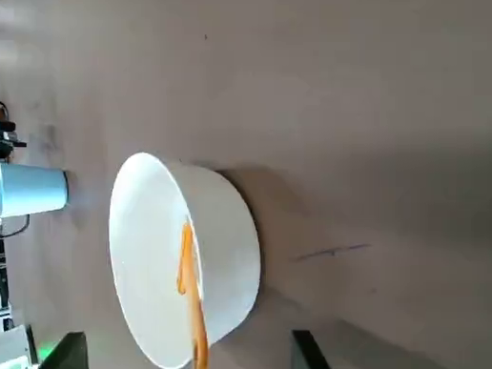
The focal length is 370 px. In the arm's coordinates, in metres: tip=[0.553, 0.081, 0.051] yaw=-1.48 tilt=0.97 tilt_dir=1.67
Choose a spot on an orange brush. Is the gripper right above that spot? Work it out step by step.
Orange brush: at (194, 309)
Spot straight below the gripper: (282, 306)
Offset right in the picture ≈ 0.003 m
Offset up in the picture ≈ 0.013 m
Picture right, in the arm's axes = (cos(yaw), sin(yaw)) = (cos(-1.48), sin(-1.48)) = (0.091, -0.996)
Picture up, in the arm's axes = (-sin(yaw), cos(yaw)) = (0.996, 0.091)
Move = offset right × picture right + offset up × picture up = 0.003 × (0.091, -0.996) + 0.013 × (0.996, 0.091) = (0.013, -0.002) m
Goal = tip + move = (0.553, 0.081) + (0.013, -0.002) = (0.566, 0.079) m
Distance to move = √(0.013² + (-0.002)²) = 0.013 m
Lined up (within 0.02 m)? 0.013 < 0.02, so yes
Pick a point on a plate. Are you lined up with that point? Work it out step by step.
Plate: at (235, 251)
Spot straight below the gripper: (282, 306)
Offset right in the picture ≈ -0.007 m
Offset up in the picture ≈ 0.031 m
Picture right, in the arm's axes = (cos(yaw), sin(yaw)) = (cos(-1.48), sin(-1.48)) = (0.091, -0.996)
Picture up, in the arm's axes = (-sin(yaw), cos(yaw)) = (0.996, 0.091)
Move = offset right × picture right + offset up × picture up = -0.007 × (0.091, -0.996) + 0.031 × (0.996, 0.091) = (0.030, 0.010) m
Goal = tip + move = (0.553, 0.081) + (0.030, 0.010) = (0.583, 0.091) m
Distance to move = √(0.030² + 0.010²) = 0.032 m
Lined up (within 0.02 m)? 0.032 ≥ 0.02, so no
